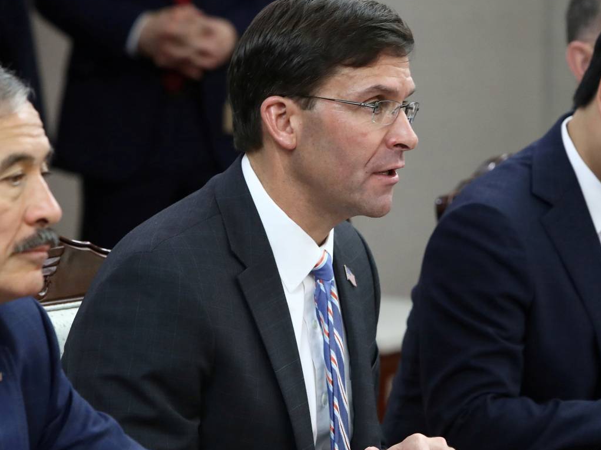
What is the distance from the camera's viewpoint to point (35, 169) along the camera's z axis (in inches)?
144

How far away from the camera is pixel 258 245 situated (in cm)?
457

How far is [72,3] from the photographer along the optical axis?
820cm

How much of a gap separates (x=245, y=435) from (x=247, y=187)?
1.61 ft

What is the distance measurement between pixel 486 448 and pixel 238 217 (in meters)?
0.80

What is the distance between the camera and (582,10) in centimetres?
780

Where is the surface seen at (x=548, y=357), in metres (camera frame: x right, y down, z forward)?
(0.48, 0.26, 5.42)

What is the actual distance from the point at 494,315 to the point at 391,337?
161 inches

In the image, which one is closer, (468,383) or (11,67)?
(468,383)

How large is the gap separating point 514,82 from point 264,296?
25.5 ft

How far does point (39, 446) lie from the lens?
3933 mm

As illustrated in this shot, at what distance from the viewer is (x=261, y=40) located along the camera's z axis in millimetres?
4740

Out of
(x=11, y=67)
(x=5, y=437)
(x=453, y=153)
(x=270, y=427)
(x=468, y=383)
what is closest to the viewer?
(x=5, y=437)

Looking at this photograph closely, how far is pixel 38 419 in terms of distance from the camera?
153 inches

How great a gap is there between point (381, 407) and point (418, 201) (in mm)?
2536

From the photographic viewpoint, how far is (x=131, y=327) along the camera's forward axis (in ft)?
14.1

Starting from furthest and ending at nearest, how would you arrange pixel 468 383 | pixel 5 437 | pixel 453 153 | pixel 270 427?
1. pixel 453 153
2. pixel 468 383
3. pixel 270 427
4. pixel 5 437

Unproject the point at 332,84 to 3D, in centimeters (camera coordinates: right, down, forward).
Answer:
(5, -24, 469)

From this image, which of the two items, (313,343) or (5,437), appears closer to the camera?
(5,437)

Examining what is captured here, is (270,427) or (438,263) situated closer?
(270,427)

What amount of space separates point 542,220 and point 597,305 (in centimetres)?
20

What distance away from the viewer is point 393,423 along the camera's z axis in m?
5.91

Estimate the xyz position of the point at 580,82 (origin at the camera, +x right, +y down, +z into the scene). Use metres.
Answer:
(0.61, -0.31, 6.06)
